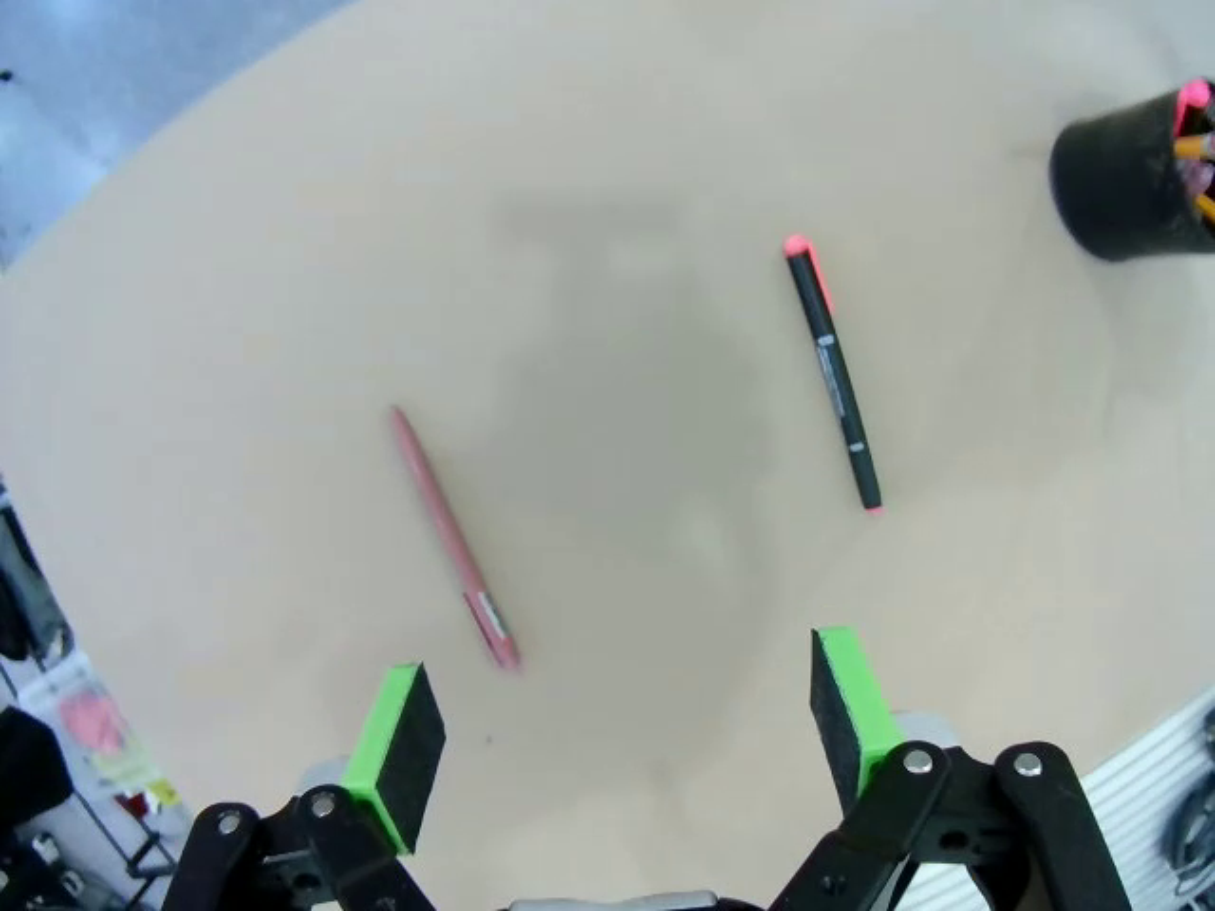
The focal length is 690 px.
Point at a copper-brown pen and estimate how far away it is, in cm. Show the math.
Pixel: (452, 543)
Edge pixels: (391, 411), (512, 669)
Apparent size = sqrt((512 - 391)^2 + (669 - 411)^2) = 285 px
Physical size: about 14.1 cm
Distance = focal length * physical size / apparent size = 690 * 14.1 / 285 = 34.1 cm
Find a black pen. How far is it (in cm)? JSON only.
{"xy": [834, 371], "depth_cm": 30.1}
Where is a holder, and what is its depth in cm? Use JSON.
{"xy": [1134, 183], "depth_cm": 22.5}
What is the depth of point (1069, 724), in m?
0.35
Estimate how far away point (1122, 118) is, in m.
0.23
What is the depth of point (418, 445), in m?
0.32
